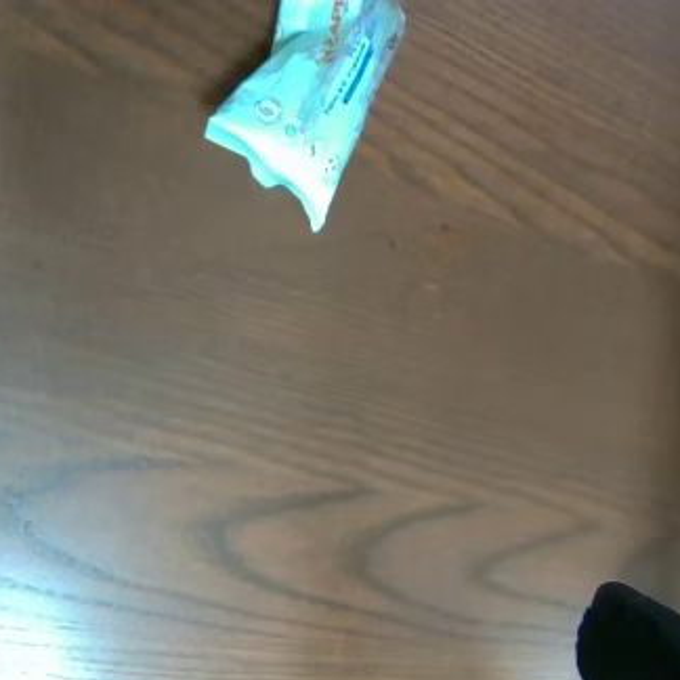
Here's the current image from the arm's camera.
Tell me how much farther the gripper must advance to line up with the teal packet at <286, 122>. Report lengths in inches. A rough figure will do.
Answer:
11 in
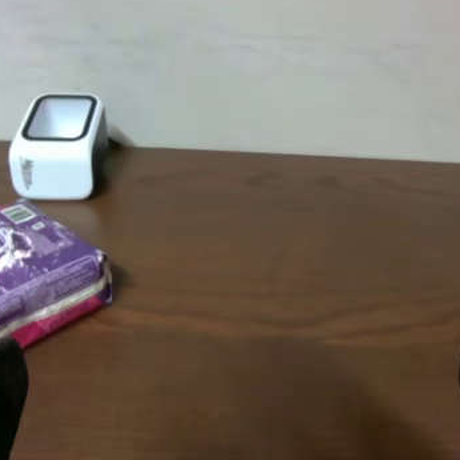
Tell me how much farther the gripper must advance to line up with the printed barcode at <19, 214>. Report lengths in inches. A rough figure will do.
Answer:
10 in
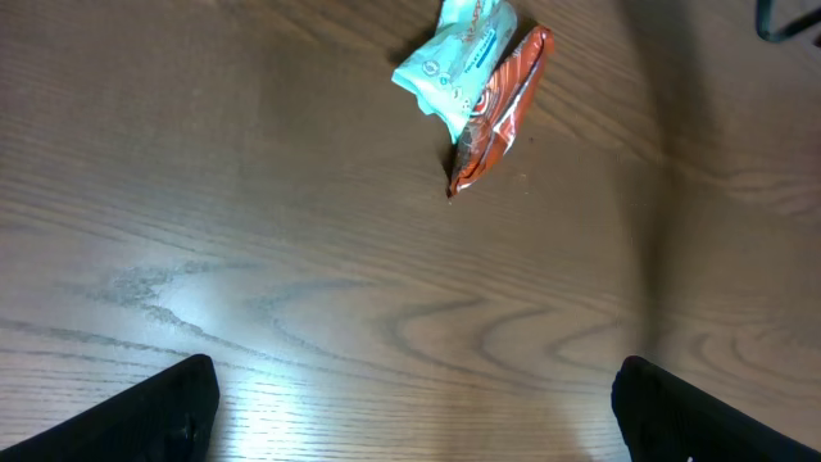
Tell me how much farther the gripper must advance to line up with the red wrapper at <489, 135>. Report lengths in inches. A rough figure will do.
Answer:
12 in
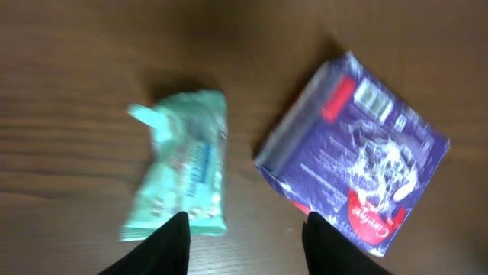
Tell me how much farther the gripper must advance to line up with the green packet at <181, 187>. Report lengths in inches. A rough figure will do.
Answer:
3 in
